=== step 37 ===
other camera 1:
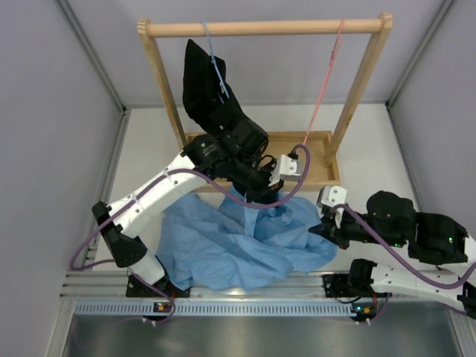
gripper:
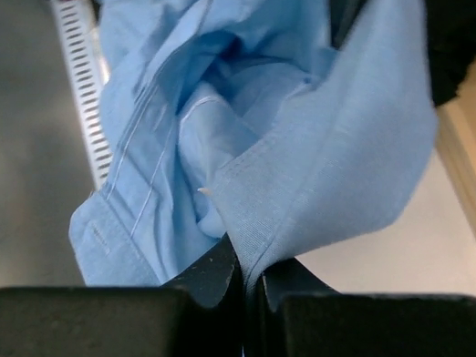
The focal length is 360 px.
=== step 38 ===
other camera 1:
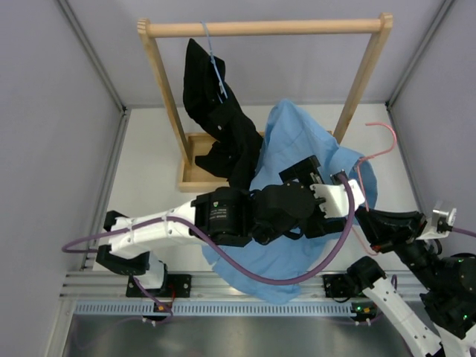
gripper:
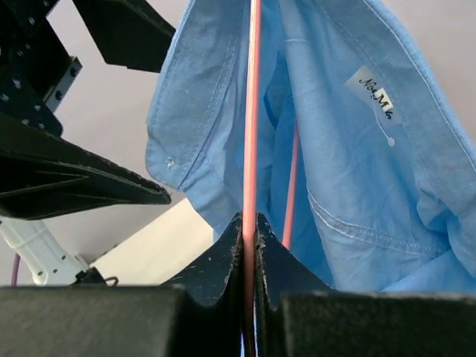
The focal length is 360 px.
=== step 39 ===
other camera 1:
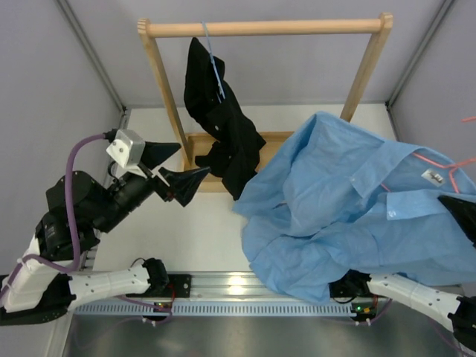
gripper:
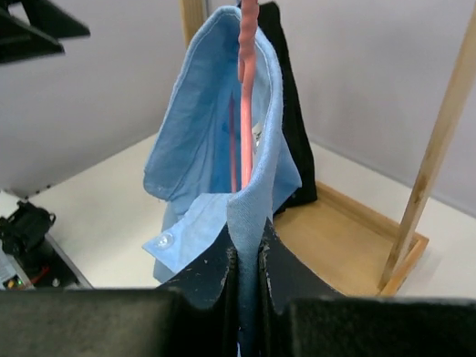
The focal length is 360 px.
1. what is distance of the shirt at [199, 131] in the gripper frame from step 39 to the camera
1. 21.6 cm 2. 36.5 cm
1
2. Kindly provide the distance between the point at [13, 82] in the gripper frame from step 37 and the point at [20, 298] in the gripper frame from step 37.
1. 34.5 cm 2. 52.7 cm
2
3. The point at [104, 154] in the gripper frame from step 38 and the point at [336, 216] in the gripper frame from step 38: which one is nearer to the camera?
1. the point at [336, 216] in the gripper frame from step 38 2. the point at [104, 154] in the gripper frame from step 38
1
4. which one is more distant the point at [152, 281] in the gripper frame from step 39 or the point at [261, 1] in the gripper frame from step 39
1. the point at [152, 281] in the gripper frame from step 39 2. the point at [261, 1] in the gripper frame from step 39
2
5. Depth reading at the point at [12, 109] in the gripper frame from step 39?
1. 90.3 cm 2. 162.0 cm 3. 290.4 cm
1
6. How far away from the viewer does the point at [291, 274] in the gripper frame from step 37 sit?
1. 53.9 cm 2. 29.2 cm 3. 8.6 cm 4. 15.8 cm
3
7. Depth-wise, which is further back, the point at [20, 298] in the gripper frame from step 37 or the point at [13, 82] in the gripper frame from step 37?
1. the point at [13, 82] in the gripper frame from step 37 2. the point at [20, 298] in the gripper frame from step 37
1
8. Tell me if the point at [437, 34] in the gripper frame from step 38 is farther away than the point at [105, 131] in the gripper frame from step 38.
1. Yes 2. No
2
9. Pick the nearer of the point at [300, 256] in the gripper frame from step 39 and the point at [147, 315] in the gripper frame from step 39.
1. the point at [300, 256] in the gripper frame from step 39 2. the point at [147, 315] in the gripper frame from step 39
2
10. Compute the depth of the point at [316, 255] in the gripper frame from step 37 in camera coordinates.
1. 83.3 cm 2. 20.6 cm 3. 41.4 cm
3
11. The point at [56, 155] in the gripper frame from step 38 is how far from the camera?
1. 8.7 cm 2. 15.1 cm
2
